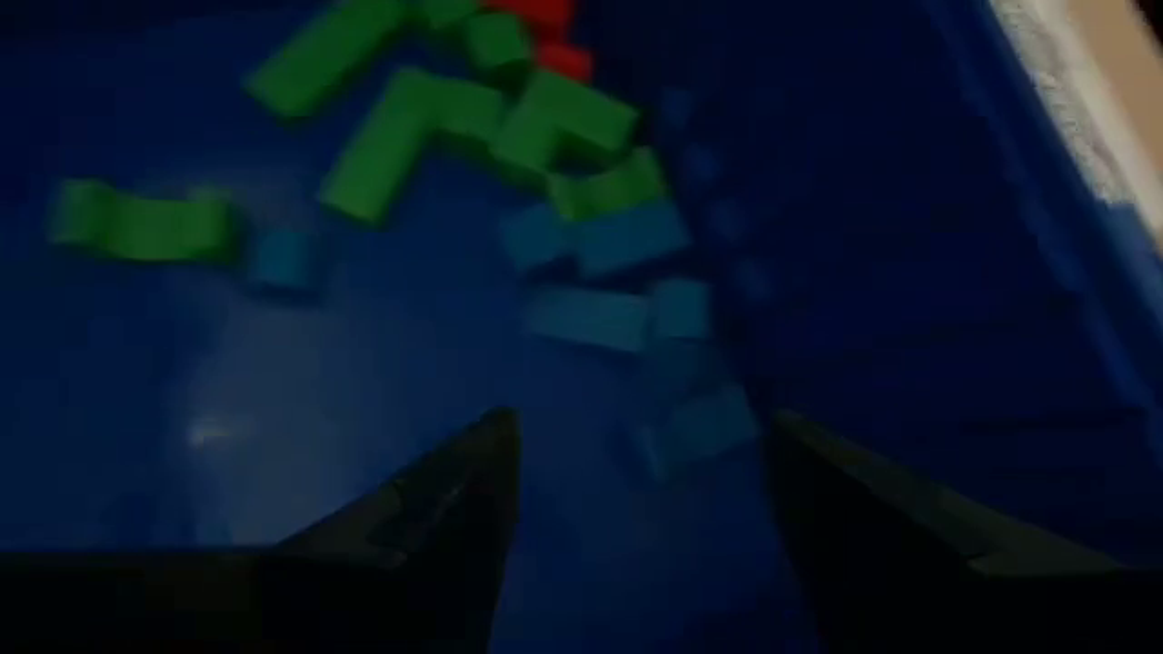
Q1. If this photo were rotated 180 degrees, would the long green brick located at (x=366, y=180) end up right of centre?
A1. Yes.

Q2. Suppose the frame gets spun around a half turn. Would the small blue block located at (x=584, y=317) then be to the right or left of the long green brick located at (x=366, y=180)?
A2. Left.

